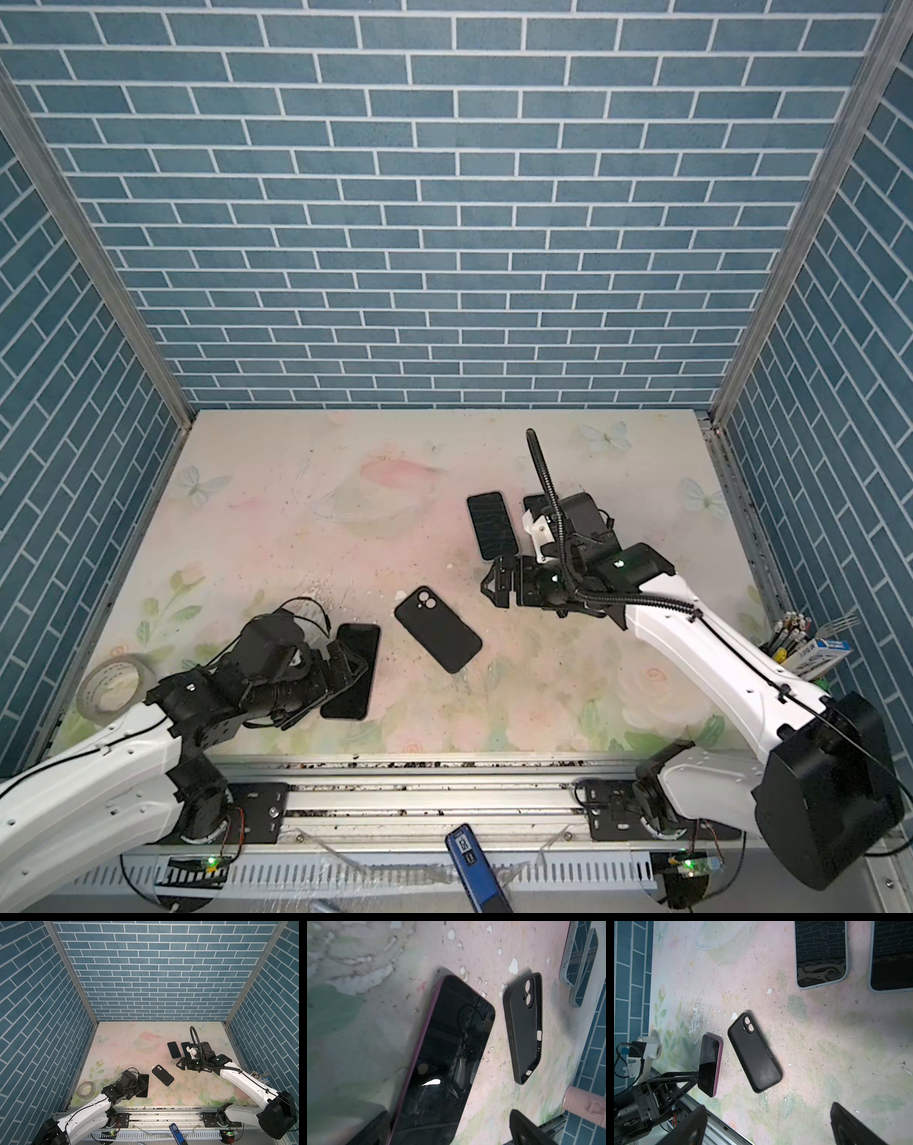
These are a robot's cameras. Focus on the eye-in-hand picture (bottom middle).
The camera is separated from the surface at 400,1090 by 92 millimetres.
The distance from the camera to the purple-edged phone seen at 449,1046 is 108 millimetres.
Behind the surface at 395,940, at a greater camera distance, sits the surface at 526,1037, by 127 millimetres.
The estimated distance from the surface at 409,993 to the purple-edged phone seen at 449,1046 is 50 millimetres.
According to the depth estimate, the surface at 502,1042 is 172 millimetres from the camera.
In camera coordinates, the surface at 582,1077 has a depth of 587 millimetres.
